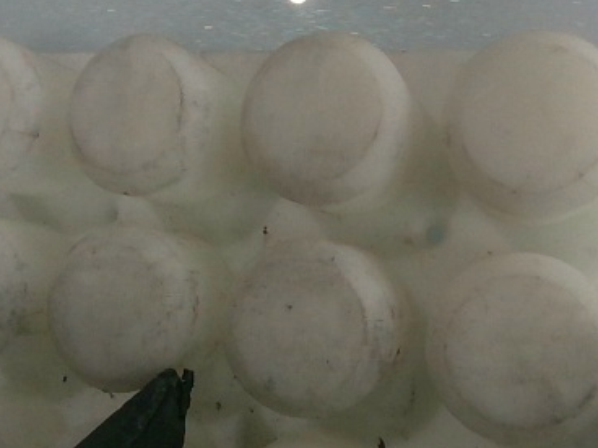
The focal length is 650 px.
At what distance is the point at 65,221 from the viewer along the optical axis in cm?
12.6

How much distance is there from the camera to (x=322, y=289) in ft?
0.312

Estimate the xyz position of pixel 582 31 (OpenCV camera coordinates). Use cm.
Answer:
(5.1, -3.5, 11.2)

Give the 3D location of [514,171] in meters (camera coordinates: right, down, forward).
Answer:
(0.029, -0.007, 0.086)

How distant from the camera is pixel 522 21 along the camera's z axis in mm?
115

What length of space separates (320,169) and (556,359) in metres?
0.042

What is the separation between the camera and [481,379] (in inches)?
3.36

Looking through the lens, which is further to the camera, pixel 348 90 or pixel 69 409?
pixel 69 409

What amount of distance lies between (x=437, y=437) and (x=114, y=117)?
0.072m

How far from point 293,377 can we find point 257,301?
13 mm

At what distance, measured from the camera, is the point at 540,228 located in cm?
9.5

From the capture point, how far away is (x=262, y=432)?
0.108 metres

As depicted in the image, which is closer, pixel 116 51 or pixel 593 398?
pixel 593 398

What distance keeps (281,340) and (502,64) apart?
0.167ft

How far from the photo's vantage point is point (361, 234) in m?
0.106

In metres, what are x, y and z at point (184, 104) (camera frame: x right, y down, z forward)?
(-0.018, -0.019, 0.104)

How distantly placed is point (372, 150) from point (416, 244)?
0.019m

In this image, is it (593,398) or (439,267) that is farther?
(439,267)

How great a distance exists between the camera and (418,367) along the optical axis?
0.100 metres

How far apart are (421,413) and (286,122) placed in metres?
0.049

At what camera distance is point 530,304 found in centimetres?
8.4
